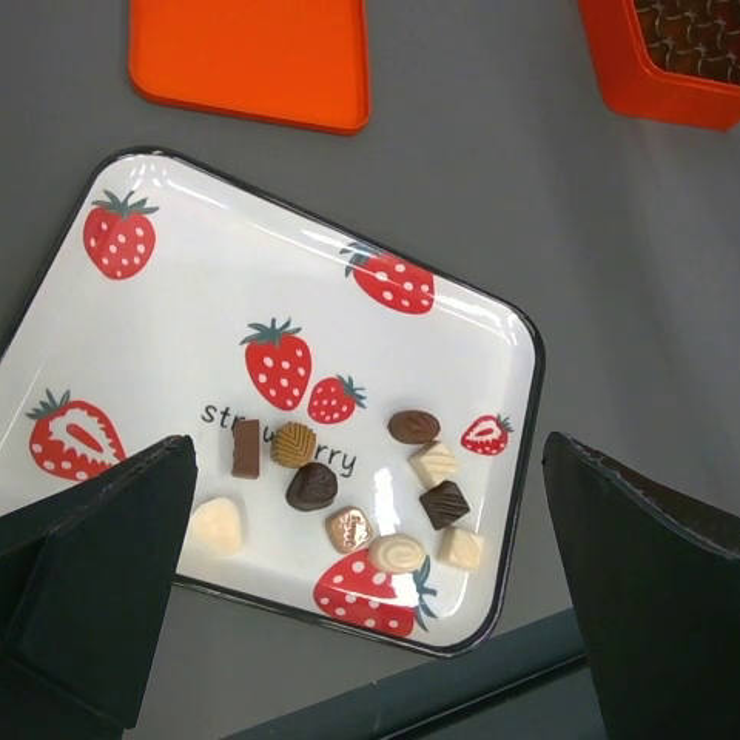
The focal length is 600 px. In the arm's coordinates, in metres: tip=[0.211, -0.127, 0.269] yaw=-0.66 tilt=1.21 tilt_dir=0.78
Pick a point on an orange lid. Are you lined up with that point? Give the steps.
Orange lid: at (265, 60)
Spot straight below the gripper: (235, 519)
Gap right in the picture ≈ -0.002 m
Gap up in the picture ≈ 0.353 m
Picture right, in the arm's axes = (cos(yaw), sin(yaw)) = (cos(-0.66), sin(-0.66)) = (0.790, -0.613)
Picture up, in the arm's axes = (-sin(yaw), cos(yaw)) = (0.613, 0.790)
Move = gap right × picture right + gap up × picture up = -0.002 × (0.790, -0.613) + 0.353 × (0.613, 0.790) = (0.215, 0.280) m
Goal = tip + move = (0.211, -0.127) + (0.215, 0.280) = (0.426, 0.153) m
Length of the move = √(0.215² + 0.280²) = 0.353 m
Lined up (within 0.02 m)? 0.353 ≥ 0.02, so no
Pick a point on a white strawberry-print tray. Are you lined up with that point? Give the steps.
White strawberry-print tray: at (199, 304)
Spot straight below the gripper: (235, 519)
Gap right in the picture ≈ -0.032 m
Gap up in the picture ≈ 0.141 m
Picture right, in the arm's axes = (cos(yaw), sin(yaw)) = (cos(-0.66), sin(-0.66)) = (0.790, -0.613)
Picture up, in the arm's axes = (-sin(yaw), cos(yaw)) = (0.613, 0.790)
Move = gap right × picture right + gap up × picture up = -0.032 × (0.790, -0.613) + 0.141 × (0.613, 0.790) = (0.061, 0.131) m
Goal = tip + move = (0.211, -0.127) + (0.061, 0.131) = (0.272, 0.004) m
Length of the move = √(0.061² + 0.131²) = 0.145 m
Lined up (within 0.02 m)? 0.145 ≥ 0.02, so no
